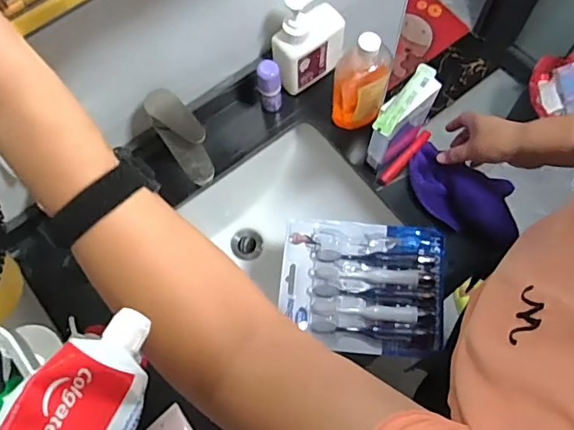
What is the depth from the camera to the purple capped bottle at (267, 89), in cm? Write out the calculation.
Edges: (268, 59), (270, 112)
True span across the line of sight ≈ 8.4 cm
Apparent span = √((270 − 268)² + (112 − 59)²) = 53 px
Focal length ≈ 500 px
Distance from the camera = focal length × true span ÷ apparent span = 500 × 8.4 ÷ 53 = 79.2 cm
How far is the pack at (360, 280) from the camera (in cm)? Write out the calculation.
Edges: (278, 288), (443, 288)
True span across the line of sight ≈ 23.9 cm
Apparent span = 443 − 278 = 165 px
Distance from the camera = focal length × true span ÷ apparent span = 500 × 23.9 ÷ 165 = 72.4 cm
